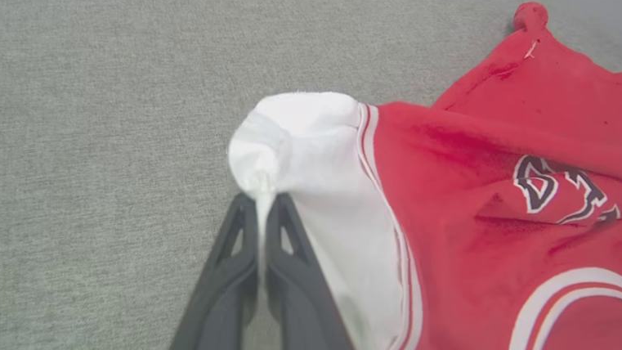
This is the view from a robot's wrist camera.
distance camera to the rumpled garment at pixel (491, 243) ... 23 centimetres
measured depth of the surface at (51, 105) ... 22 centimetres
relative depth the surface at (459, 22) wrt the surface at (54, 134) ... 16 centimetres
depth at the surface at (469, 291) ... 21 centimetres
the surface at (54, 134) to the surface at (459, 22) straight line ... 34 centimetres
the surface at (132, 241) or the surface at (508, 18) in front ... the surface at (132, 241)
